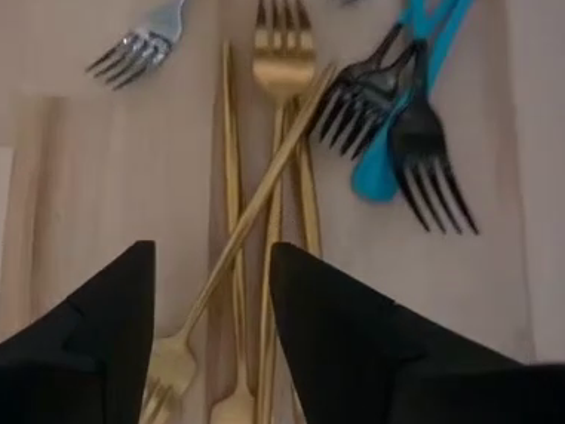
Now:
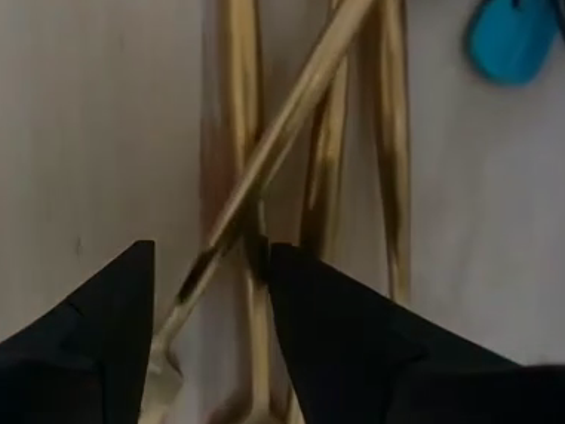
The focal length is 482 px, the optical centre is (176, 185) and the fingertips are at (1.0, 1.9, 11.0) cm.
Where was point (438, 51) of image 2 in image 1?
[338, 192]
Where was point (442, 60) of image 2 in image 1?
[340, 194]
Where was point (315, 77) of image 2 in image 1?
[265, 188]
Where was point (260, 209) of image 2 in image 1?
[240, 255]
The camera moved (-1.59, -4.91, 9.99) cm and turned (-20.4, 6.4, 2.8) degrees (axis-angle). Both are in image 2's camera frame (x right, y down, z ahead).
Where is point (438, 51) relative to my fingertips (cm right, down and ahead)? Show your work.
In image 1: (338, 192)
Lens distortion: small
With the camera's turn undone = (338, 192) rotated by (20.4, -6.4, -2.8) degrees = (284, 9)
Disparity in x = 284 − 438 = -154 px
Pixels from centre = 284 − 176 = 108 px
Depth = (focal length × move right − pixels from centre × move ahead) / disparity = (482 × (-1.59) − 108 × 9.99) / (-154) = (-766.38 − 1078.92) / (-154) = -1845.3 / (-154) = 12.0 cm
Right of the camera = (x − centre x) × depth / focal length = (438 − 176) × 12.0 / 482 = 6.5 cm
Down from the camera = (y − centre y) × depth / focal length = (51 − 185) × 12.0 / 482 = -3.3 cm
From the fingertips = (right, down, depth) − fingertips = (6.5, -3.3, 12.0) − (1.0, 1.9, 11.0) = (5.5, -5.2, 1.0) cm
Between the fingers? no
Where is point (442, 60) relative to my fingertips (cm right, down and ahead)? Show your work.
In image 1: (340, 194)
Lens distortion: small
With the camera's turn undone = (340, 194) rotated by (20.4, -6.4, -2.8) degrees = (285, 11)
Disparity in x = 285 − 442 = -157 px
Pixels from centre = 285 − 176 = 109 px
Depth = (focal length × move right − pixels from centre × move ahead) / disparity = (482 × (-1.59) − 109 × 9.99) / (-157) = (-766.38 − 1088.91) / (-157) = -1855.29 / (-157) = 11.8 cm
Right of the camera = (x − centre x) × depth / focal length = (442 − 176) × 11.8 / 482 = 6.5 cm
Down from the camera = (y − centre y) × depth / focal length = (60 − 185) × 11.8 / 482 = -3.1 cm
From the fingertips = (right, down, depth) − fingertips = (6.5, -3.1, 11.8) − (1.0, 1.9, 11.0) = (5.5, -5.0, 0.8) cm
Between the fingers? no
